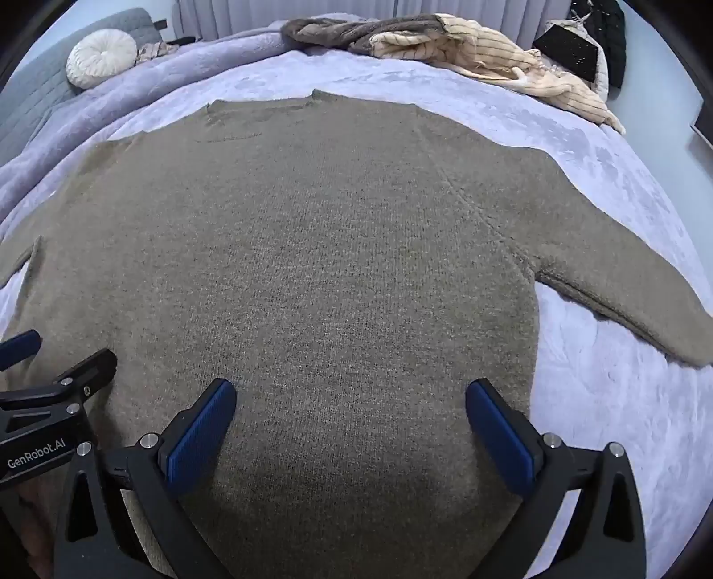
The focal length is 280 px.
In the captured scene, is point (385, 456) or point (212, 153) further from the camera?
point (212, 153)

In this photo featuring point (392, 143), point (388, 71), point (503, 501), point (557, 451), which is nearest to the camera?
point (557, 451)

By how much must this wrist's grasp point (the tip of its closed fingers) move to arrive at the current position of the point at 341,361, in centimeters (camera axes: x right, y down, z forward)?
(-0.4, -1.4, -2.5)

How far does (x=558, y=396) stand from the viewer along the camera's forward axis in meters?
0.099

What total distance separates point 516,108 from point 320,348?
0.399 meters

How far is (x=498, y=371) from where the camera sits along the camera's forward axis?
0.325 ft

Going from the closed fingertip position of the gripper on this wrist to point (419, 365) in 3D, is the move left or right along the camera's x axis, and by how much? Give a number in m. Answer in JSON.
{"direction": "right", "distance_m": 0.026}

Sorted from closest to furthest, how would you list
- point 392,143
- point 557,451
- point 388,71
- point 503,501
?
point 557,451 < point 503,501 < point 392,143 < point 388,71

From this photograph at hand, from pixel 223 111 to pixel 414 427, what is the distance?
0.338 metres

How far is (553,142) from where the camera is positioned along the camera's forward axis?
0.735 feet

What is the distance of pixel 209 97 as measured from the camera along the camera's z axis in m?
0.257

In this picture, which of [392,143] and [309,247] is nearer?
[309,247]

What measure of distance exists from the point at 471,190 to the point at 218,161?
0.188 m

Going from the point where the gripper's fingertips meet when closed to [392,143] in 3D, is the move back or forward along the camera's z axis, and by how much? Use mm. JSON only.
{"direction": "forward", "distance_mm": 50}

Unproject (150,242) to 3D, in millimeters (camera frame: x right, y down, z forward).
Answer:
(-127, -40, 139)

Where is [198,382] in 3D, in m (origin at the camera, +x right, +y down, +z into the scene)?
(-0.063, 0.033, 0.100)

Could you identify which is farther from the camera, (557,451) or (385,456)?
(385,456)

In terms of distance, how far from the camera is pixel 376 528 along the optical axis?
7.6 cm

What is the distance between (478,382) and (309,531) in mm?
86

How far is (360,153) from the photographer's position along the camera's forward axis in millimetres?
172

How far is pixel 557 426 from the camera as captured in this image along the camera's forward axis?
9.2 cm

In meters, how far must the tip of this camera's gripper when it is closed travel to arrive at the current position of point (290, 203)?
0.102

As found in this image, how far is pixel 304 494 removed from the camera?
81 mm

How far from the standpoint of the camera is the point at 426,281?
0.122 meters

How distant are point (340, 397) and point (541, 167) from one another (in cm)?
23.0

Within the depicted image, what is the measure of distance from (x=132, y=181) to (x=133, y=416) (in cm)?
20.6

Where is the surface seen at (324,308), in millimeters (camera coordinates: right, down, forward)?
(-11, 2, 116)
